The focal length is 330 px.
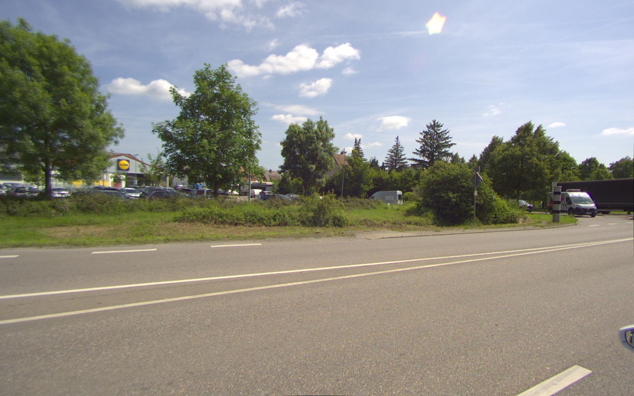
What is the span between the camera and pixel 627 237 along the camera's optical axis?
536 inches

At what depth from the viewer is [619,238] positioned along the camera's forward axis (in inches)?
509

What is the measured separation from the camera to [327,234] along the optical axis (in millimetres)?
12626

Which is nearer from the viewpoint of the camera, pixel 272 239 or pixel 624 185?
pixel 272 239

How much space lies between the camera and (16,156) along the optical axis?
44.0ft

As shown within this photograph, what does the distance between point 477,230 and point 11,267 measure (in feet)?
52.5

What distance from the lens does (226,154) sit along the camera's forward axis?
68.2ft

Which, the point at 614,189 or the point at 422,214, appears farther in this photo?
the point at 614,189

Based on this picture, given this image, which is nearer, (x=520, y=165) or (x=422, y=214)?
(x=422, y=214)

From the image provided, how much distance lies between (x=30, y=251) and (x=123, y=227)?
4407 millimetres

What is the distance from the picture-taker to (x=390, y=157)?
7698cm

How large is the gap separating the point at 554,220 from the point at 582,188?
26175mm

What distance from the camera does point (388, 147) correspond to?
250 ft

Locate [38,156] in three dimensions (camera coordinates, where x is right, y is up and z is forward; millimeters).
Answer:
(-12595, 1873, 14588)

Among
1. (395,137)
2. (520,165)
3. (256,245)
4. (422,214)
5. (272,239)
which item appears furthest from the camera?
(395,137)

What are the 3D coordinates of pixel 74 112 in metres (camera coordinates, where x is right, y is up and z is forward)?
(-10.03, 3.47, 13.28)

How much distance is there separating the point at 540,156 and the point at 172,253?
128ft

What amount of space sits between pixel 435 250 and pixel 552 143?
1388 inches

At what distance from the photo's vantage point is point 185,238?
10.9 meters

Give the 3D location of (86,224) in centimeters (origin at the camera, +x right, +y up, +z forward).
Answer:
(-907, -92, 1265)

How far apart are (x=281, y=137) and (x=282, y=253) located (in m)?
22.0

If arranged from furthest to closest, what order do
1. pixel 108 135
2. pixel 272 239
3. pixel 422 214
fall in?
pixel 422 214, pixel 108 135, pixel 272 239

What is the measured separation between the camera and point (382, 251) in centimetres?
896
